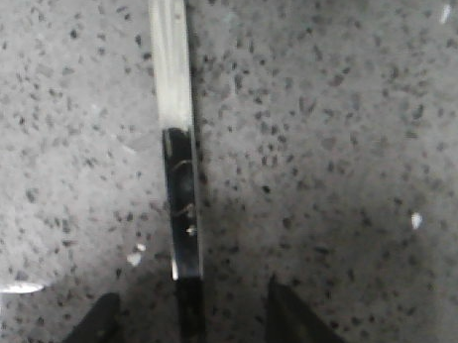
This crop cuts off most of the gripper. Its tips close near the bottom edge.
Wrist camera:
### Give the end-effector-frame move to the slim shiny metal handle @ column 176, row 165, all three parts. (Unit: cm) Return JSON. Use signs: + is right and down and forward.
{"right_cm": -0.5, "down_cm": -3.5, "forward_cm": 1.7}

